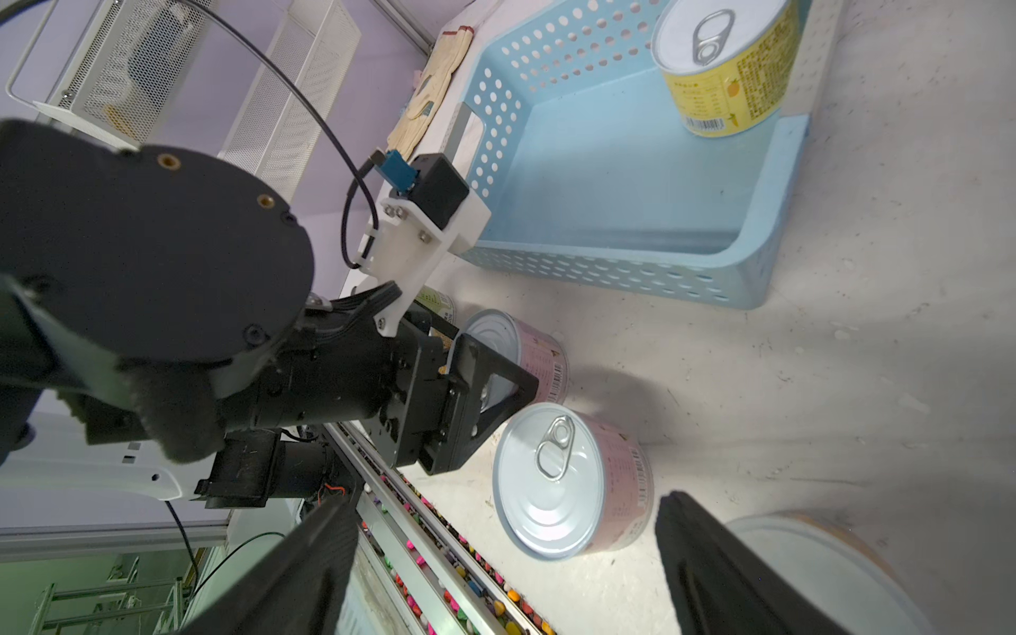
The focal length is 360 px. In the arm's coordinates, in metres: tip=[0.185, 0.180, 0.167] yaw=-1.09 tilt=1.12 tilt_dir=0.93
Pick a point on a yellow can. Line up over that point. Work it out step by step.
Yellow can: at (725, 45)
Spot straight below the gripper: (693, 515)
Gap right in the picture ≈ 0.090 m
Gap up in the picture ≈ 0.219 m
Picture right, in the arm's axes = (cos(yaw), sin(yaw)) = (cos(-1.09), sin(-1.09)) = (0.462, -0.887)
Picture up, in the arm's axes = (-sin(yaw), cos(yaw)) = (0.887, 0.462)
Move = gap right × picture right + gap up × picture up = 0.090 × (0.462, -0.887) + 0.219 × (0.887, 0.462) = (0.236, 0.021) m
New position = tip + move = (0.185, 0.180) + (0.236, 0.021) = (0.421, 0.201) m
Distance to move = √(0.236² + 0.021²) = 0.237 m
Lined up to begin with (within 0.02 m)? 0.237 ≥ 0.02, so no
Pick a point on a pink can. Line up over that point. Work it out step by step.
Pink can: at (573, 479)
Spot straight below the gripper: (693, 515)
Gap right in the picture ≈ -0.037 m
Gap up in the picture ≈ 0.015 m
Picture right, in the arm's axes = (cos(yaw), sin(yaw)) = (cos(-1.09), sin(-1.09)) = (0.462, -0.887)
Picture up, in the arm's axes = (-sin(yaw), cos(yaw)) = (0.887, 0.462)
Move = gap right × picture right + gap up × picture up = -0.037 × (0.462, -0.887) + 0.015 × (0.887, 0.462) = (-0.004, 0.040) m
New position = tip + move = (0.185, 0.180) + (-0.004, 0.040) = (0.181, 0.220) m
Distance to move = √((-0.004)² + 0.040²) = 0.040 m
Lined up to begin with (within 0.02 m)? 0.040 ≥ 0.02, so no
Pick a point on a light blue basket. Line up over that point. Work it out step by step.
Light blue basket: at (626, 203)
Spot straight below the gripper: (693, 515)
Gap right in the picture ≈ 0.000 m
Gap up in the picture ≈ 0.207 m
Picture right, in the arm's axes = (cos(yaw), sin(yaw)) = (cos(-1.09), sin(-1.09)) = (0.462, -0.887)
Picture up, in the arm's axes = (-sin(yaw), cos(yaw)) = (0.887, 0.462)
Move = gap right × picture right + gap up × picture up = 0.000 × (0.462, -0.887) + 0.207 × (0.887, 0.462) = (0.184, 0.096) m
New position = tip + move = (0.185, 0.180) + (0.184, 0.096) = (0.369, 0.276) m
Distance to move = √(0.184² + 0.096²) = 0.208 m
Lined up to begin with (within 0.02 m)? 0.208 ≥ 0.02, so no
